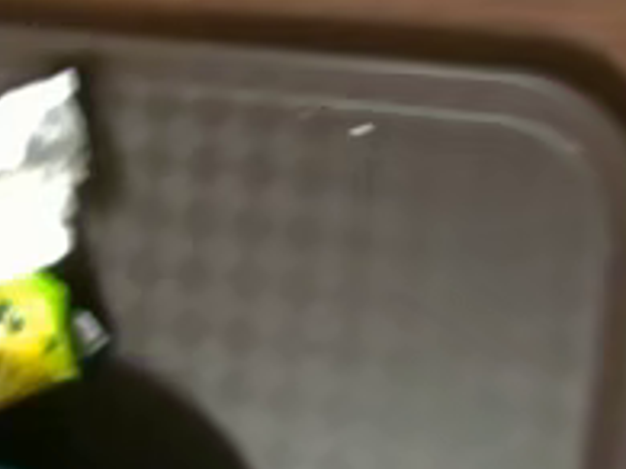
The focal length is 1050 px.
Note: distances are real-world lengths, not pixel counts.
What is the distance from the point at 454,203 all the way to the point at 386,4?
0.06 m

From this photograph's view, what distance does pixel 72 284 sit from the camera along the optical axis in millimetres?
351

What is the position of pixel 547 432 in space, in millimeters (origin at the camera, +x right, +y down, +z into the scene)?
(69, 57, 299)

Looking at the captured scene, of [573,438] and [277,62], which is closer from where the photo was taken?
[573,438]

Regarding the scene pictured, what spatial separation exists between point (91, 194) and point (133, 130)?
0.03m

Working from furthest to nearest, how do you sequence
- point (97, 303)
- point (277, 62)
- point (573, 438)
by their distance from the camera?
1. point (97, 303)
2. point (277, 62)
3. point (573, 438)

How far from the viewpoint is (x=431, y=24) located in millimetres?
311

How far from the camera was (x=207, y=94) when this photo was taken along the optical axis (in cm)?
33.3

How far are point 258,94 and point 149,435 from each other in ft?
0.38

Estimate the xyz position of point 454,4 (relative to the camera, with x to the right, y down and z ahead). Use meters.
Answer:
(0.043, -0.069, 0.309)

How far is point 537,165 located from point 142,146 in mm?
127

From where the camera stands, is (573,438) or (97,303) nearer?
(573,438)

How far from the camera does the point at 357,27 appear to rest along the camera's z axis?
0.32 m

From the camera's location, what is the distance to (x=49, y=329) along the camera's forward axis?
0.34 meters

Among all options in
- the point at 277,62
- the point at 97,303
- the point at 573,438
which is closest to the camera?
the point at 573,438

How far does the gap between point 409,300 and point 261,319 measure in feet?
0.16

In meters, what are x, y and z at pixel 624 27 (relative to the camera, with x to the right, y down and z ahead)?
(0.090, -0.059, 0.293)

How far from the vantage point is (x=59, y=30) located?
351mm

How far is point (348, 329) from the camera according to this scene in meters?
0.32

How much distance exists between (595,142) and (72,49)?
17.2 centimetres

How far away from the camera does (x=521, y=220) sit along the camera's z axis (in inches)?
11.85

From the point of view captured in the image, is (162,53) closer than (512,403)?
No

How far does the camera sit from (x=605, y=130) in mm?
289
